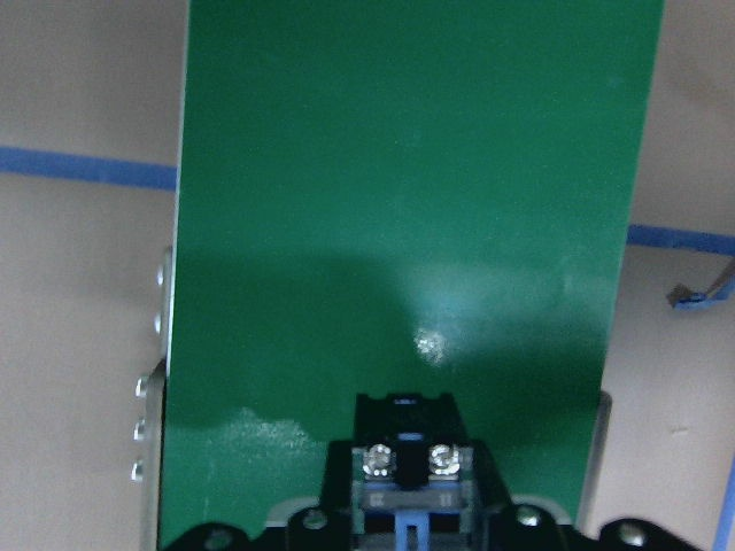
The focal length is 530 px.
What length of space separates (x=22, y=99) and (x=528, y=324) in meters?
0.211

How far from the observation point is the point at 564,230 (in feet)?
0.584

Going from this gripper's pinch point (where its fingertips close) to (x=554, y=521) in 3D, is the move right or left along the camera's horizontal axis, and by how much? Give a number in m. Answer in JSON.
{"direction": "right", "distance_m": 0.027}

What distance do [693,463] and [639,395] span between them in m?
0.058

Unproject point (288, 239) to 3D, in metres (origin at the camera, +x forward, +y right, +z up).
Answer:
(0.163, -0.026, 0.011)

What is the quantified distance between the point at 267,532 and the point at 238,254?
79 millimetres

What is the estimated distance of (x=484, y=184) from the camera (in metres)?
0.171

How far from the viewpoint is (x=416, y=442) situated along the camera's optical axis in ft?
0.445

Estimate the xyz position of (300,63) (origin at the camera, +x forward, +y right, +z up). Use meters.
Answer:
(0.156, -0.021, 0.062)

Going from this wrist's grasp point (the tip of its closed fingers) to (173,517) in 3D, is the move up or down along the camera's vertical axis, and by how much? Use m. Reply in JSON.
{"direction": "down", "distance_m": 0.020}

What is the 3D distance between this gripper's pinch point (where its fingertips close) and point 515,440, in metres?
0.048

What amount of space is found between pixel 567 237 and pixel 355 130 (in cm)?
7.9

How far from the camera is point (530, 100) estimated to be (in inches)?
6.66

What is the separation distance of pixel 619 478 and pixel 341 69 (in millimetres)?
259

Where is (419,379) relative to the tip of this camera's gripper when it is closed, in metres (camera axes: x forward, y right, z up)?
(0.018, 0.004, 0.023)

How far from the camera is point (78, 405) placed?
230 mm

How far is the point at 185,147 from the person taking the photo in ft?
0.503

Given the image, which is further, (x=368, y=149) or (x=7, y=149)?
(x=7, y=149)

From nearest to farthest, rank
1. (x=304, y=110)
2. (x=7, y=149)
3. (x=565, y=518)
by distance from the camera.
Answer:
(x=304, y=110), (x=565, y=518), (x=7, y=149)

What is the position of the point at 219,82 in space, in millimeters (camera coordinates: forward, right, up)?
(153, -44, 56)

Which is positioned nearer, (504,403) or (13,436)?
(504,403)

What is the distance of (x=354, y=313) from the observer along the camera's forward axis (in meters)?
0.171

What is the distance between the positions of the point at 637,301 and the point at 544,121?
0.144m

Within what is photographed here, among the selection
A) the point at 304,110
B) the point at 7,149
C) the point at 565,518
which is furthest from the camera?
the point at 7,149

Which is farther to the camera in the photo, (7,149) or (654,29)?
(7,149)

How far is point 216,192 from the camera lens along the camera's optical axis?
157 mm

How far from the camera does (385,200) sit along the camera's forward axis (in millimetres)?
166
